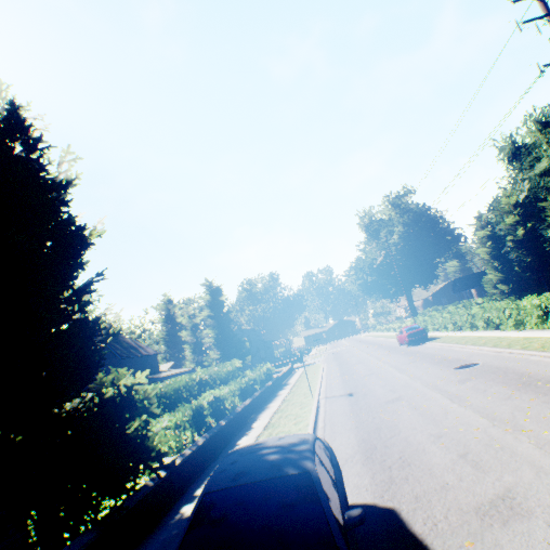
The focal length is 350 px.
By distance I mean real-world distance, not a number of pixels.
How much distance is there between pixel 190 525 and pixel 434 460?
5114mm

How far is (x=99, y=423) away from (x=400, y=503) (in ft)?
19.4

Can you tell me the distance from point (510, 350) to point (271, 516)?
1501 cm

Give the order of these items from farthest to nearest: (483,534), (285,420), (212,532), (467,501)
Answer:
1. (285,420)
2. (467,501)
3. (483,534)
4. (212,532)

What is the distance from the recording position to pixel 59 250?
8141 millimetres

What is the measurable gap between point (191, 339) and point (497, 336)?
60.6 meters

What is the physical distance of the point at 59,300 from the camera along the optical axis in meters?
8.59

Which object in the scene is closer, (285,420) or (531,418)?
(531,418)

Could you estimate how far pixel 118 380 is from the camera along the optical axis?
9.72 metres

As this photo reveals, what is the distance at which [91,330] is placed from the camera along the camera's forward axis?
27.4 ft

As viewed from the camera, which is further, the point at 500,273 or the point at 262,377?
the point at 500,273

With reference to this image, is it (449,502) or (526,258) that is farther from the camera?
(526,258)

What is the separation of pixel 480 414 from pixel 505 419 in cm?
84

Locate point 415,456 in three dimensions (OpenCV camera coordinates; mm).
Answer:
(2985, 3834, 7198)

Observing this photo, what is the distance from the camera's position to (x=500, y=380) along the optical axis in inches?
422

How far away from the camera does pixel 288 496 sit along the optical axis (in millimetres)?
3743

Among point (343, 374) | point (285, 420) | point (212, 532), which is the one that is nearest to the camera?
point (212, 532)

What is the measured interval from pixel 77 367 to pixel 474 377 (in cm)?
1235

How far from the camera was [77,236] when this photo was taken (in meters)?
8.37

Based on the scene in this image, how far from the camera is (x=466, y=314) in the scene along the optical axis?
2592 cm

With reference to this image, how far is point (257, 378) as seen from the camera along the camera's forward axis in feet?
78.9

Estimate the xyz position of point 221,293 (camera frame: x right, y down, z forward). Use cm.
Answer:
(-814, 295, 5510)

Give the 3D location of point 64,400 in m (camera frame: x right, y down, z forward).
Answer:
(-4.75, 2.85, 8.39)
